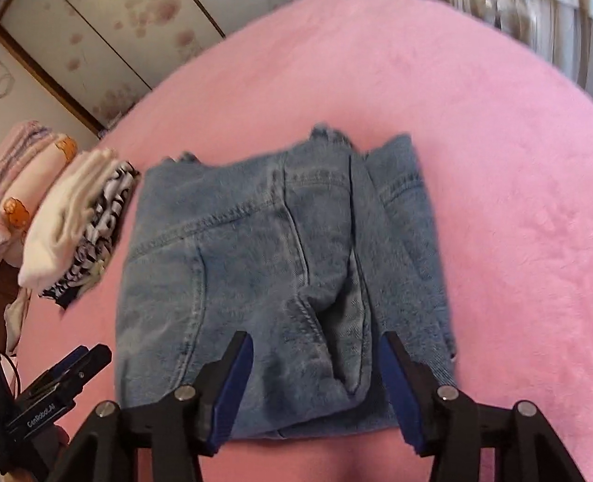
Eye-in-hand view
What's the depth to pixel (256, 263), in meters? It's 0.200 m away.
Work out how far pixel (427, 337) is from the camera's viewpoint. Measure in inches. Maybe 5.3 in.
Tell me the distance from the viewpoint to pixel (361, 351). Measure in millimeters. About 146 mm.
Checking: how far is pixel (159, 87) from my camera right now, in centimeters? Close to 116.5 cm.
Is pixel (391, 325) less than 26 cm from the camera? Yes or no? Yes.
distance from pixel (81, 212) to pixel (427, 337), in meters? approx 0.553 m
